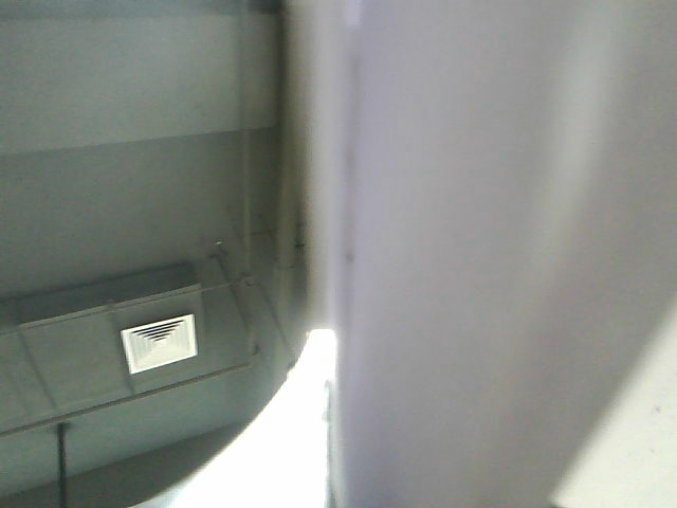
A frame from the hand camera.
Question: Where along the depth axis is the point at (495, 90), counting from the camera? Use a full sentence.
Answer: From the viewpoint of this photo, the point at (495, 90) is 5.8cm away.

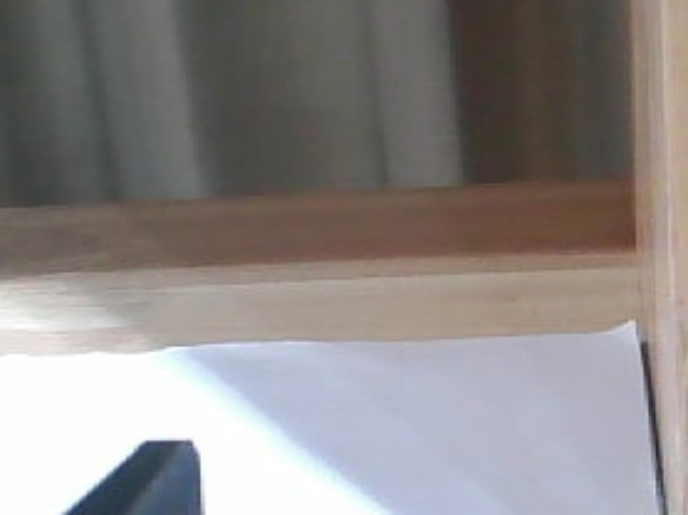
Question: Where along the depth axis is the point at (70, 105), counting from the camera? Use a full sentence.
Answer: From the viewpoint of this photo, the point at (70, 105) is 62.5cm away.

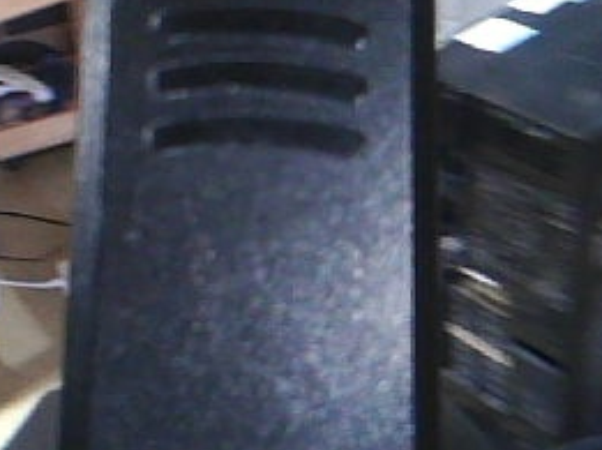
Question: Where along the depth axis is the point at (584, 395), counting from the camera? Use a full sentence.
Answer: From the viewpoint of this photo, the point at (584, 395) is 134.0cm away.

